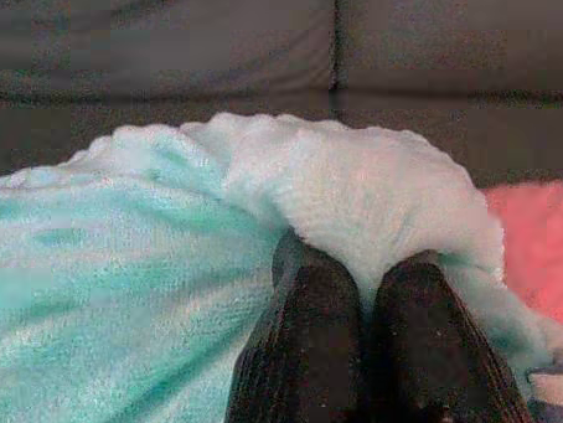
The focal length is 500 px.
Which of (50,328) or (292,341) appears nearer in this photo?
(292,341)

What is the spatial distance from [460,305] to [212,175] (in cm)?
6.7

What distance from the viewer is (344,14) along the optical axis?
561 millimetres

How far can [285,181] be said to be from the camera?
0.293 ft

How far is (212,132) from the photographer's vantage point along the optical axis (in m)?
0.13

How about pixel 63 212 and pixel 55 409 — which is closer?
pixel 55 409

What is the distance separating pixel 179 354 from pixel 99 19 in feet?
1.57

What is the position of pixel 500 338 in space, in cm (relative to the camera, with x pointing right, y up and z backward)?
(4.0, -2.3, -8.9)

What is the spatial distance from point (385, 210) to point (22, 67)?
52.6 cm

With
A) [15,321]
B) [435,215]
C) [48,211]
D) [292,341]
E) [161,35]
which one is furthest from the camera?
[161,35]

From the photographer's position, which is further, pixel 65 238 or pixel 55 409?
pixel 65 238

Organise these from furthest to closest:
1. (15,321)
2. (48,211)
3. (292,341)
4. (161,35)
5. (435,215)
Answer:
1. (161,35)
2. (48,211)
3. (15,321)
4. (435,215)
5. (292,341)

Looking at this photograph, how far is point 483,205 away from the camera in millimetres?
99

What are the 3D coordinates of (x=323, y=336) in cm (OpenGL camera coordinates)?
(0.5, -1.6, -6.5)

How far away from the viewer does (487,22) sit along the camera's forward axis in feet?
1.77

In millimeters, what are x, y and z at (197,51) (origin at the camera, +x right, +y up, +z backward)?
(-87, 168, -530)

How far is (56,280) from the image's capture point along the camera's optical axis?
0.11 meters

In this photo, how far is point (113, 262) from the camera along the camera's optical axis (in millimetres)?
115

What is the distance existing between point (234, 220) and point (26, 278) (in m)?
0.05

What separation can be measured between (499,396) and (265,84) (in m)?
0.54

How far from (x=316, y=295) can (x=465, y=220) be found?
38mm

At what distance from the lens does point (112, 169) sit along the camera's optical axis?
0.14 meters

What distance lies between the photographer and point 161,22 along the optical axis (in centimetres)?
51.0
